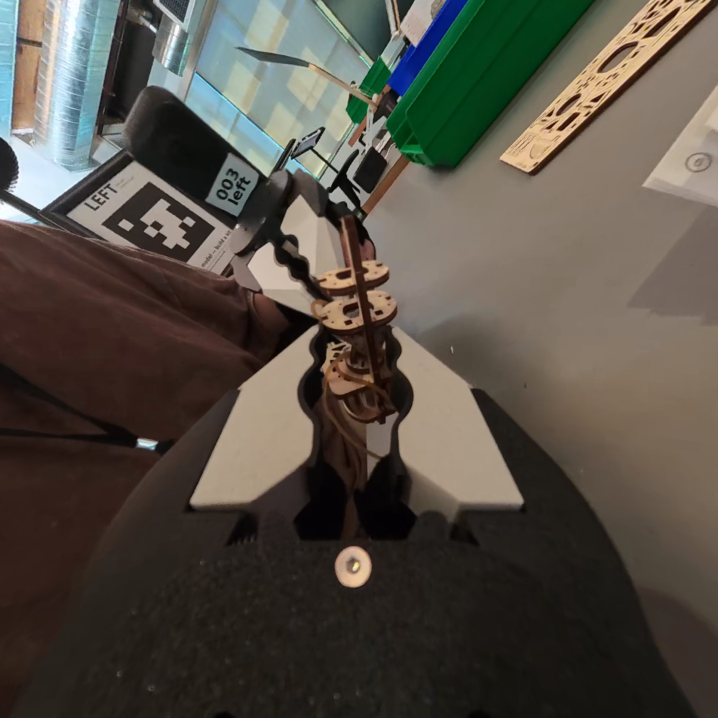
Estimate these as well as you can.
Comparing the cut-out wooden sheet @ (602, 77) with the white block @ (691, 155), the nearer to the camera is the white block.
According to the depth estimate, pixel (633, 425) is 12.3 cm from the camera.
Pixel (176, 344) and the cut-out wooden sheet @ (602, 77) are 47.8 cm apart.
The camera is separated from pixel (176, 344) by 34.0 cm.
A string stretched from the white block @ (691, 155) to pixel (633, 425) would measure 9.7 cm.
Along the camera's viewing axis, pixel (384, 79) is 156.2 cm out.
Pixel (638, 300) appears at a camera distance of 14.6 cm.
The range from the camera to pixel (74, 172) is 303.8 cm.
